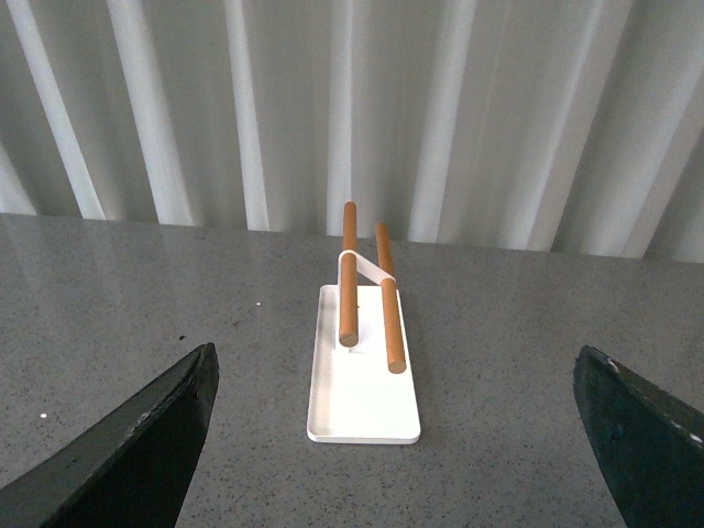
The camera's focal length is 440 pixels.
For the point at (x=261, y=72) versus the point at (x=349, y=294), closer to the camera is the point at (x=349, y=294).
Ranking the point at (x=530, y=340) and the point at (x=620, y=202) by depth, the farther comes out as the point at (x=620, y=202).
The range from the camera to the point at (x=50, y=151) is 73.4 cm.
